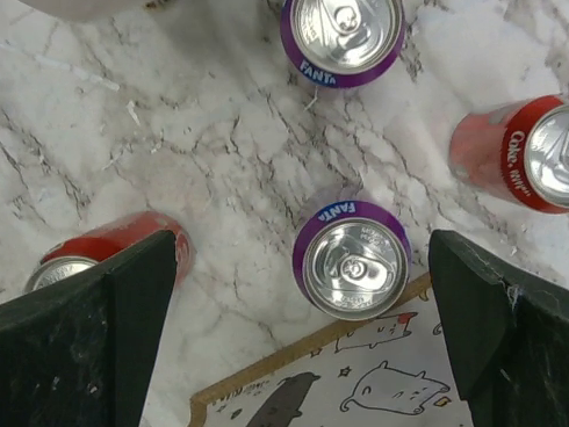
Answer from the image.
Closer to the TCP: the purple Fanta can at (353, 266) or the tan canvas bag at (299, 350)? Answer: The purple Fanta can.
